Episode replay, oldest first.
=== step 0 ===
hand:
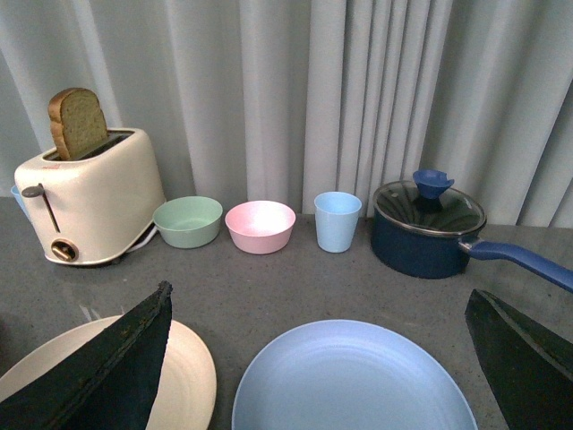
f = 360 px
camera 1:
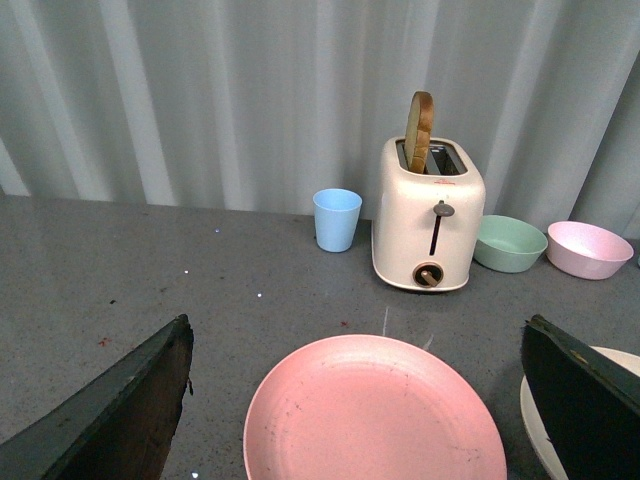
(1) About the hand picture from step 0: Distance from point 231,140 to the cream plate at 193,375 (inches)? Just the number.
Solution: 16.6
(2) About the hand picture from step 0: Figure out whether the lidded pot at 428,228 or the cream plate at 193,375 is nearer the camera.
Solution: cream plate
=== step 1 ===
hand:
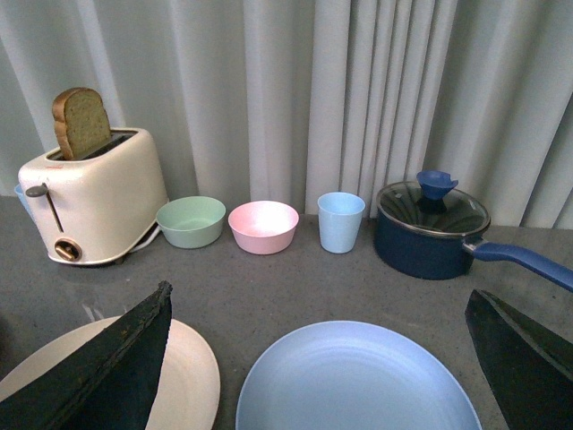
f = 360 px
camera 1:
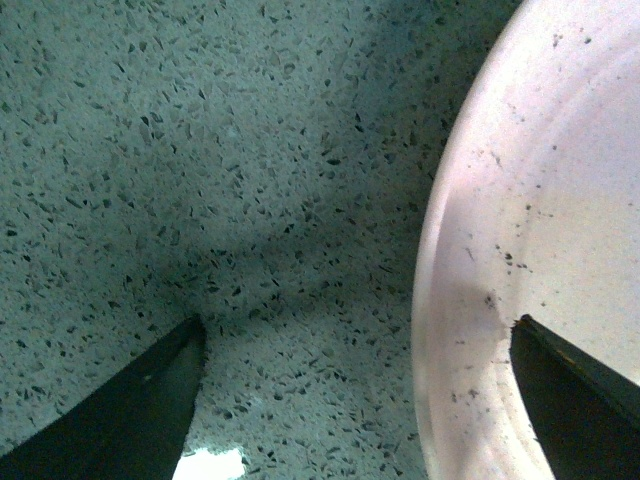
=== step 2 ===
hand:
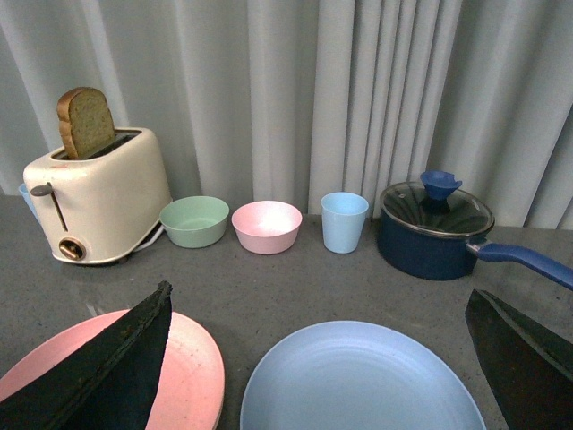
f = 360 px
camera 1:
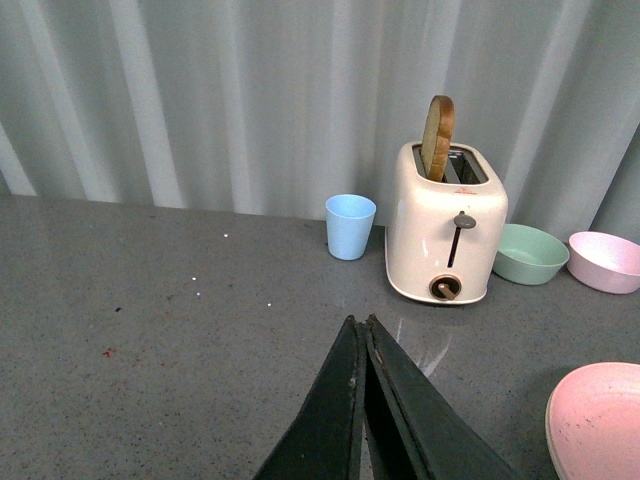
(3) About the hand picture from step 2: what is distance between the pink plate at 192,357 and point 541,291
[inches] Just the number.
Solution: 19.1
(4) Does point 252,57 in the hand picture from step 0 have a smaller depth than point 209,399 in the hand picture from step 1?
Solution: no
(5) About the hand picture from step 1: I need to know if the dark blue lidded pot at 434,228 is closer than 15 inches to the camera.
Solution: no
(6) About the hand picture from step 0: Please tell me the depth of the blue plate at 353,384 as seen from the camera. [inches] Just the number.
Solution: 14.8
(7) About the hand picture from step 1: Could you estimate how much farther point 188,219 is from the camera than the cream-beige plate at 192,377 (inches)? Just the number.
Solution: 11.3
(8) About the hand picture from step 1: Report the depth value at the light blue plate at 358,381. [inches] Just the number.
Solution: 15.0
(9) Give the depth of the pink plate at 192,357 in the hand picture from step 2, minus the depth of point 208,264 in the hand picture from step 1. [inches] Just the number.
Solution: -6.6
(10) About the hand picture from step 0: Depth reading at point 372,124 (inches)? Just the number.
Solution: 22.7
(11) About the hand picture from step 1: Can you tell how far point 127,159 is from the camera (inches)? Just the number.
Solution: 21.5
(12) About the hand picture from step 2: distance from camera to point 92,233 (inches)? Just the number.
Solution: 19.8
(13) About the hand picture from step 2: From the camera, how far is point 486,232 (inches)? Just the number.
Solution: 19.3
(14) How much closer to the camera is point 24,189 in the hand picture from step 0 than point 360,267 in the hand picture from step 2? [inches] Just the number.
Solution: 3.9
